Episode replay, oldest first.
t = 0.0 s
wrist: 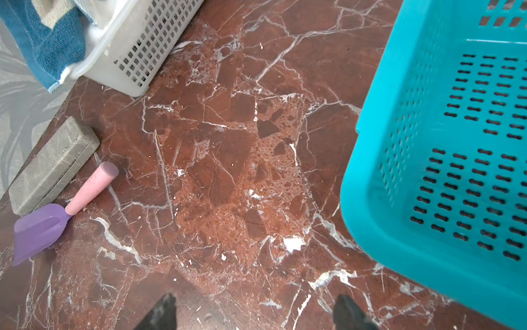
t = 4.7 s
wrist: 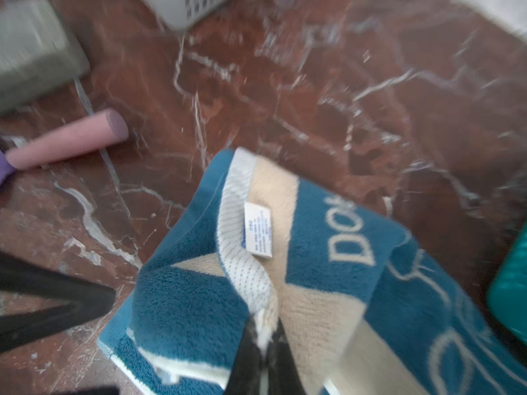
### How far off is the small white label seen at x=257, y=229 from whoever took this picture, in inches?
5.7 inches

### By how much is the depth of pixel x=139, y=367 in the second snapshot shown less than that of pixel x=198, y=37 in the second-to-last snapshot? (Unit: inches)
9.0 inches

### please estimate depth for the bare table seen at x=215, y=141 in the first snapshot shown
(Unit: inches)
12.2 inches

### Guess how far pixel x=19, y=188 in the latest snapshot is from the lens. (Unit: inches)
7.9 inches

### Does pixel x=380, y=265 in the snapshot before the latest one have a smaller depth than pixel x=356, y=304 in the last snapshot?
no

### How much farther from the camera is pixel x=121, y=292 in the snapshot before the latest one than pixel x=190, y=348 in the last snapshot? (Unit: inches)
6.3 inches

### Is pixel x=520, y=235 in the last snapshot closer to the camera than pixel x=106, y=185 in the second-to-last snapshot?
yes

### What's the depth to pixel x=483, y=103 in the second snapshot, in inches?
9.9 inches

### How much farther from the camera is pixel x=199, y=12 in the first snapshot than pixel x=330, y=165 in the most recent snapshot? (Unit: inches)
7.7 inches

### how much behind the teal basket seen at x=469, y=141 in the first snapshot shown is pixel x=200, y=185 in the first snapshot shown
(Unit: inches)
3.1 inches

